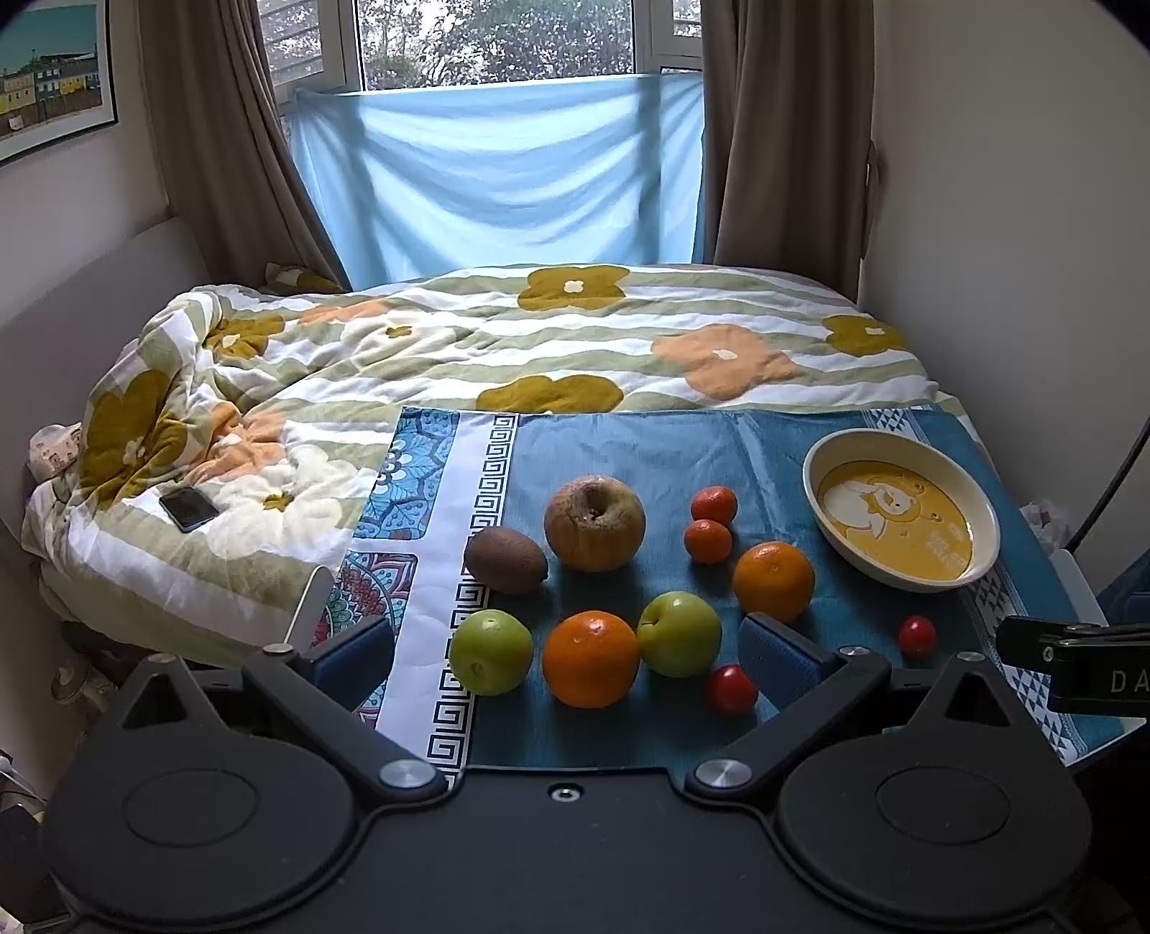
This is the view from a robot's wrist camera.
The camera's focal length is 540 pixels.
Please work out how wide the orange at pixel (593, 650) is.
1. 2 in 2. 1 in
Answer: 1. 2 in
which one is more distant the orange at pixel (593, 650) or the dark smartphone
1. the orange 2. the dark smartphone
Answer: 2. the dark smartphone
